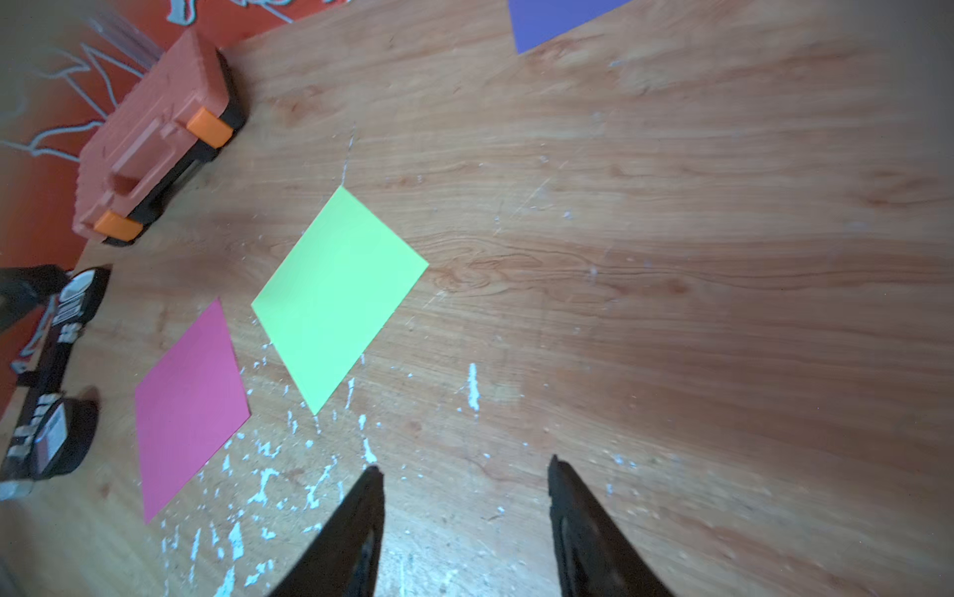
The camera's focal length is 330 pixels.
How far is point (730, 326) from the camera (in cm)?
17.7
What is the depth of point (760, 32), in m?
0.22
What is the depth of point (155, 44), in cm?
62.2
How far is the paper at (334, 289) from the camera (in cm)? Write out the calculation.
Actual size ≈ 14.4 cm
Opposite edges: (283, 359), (384, 224)
Size in pixels = √((384 − 283)² + (359 − 224)²) = 169 px
Depth = focal length × actual size ÷ size in pixels = 330 × 14.4 ÷ 169 = 28.1 cm
